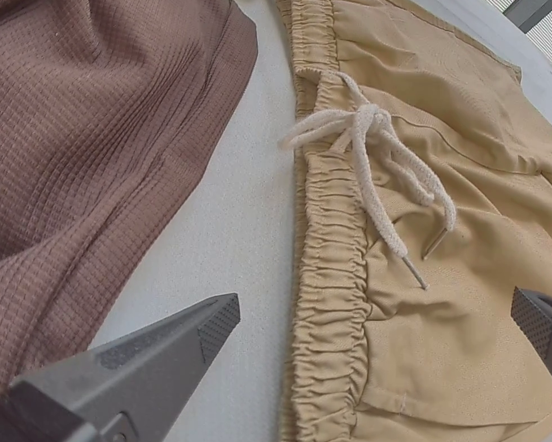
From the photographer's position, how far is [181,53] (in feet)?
0.39

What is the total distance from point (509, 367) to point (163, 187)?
22.4cm

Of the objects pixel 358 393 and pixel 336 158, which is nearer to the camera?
pixel 358 393

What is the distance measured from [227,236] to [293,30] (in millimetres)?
137

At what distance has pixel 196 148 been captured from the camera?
0.12 meters

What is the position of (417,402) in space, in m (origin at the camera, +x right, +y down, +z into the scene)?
(0.055, 0.083, 0.112)

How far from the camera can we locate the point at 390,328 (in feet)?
0.40

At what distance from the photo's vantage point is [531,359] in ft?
0.52

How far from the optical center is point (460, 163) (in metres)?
0.17

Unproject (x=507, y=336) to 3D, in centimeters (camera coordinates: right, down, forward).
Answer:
(14.8, 9.0, 15.8)

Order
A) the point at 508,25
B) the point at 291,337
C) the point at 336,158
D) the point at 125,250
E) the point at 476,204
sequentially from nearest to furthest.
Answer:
1. the point at 125,250
2. the point at 291,337
3. the point at 336,158
4. the point at 476,204
5. the point at 508,25

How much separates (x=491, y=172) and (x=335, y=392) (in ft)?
0.61

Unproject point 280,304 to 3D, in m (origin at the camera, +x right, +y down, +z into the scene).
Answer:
(0.001, 0.035, 0.126)

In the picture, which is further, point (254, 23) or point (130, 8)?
point (254, 23)

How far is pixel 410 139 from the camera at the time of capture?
153 mm

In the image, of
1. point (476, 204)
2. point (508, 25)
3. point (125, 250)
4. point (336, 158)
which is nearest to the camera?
point (125, 250)

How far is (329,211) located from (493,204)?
139 millimetres

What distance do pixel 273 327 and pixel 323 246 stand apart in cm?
3.9

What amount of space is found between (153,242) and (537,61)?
116.7 cm

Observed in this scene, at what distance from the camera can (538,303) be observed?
2.58 inches

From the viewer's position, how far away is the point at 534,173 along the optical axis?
20.1 centimetres

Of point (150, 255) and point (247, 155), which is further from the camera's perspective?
point (247, 155)

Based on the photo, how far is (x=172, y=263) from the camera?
0.385 feet
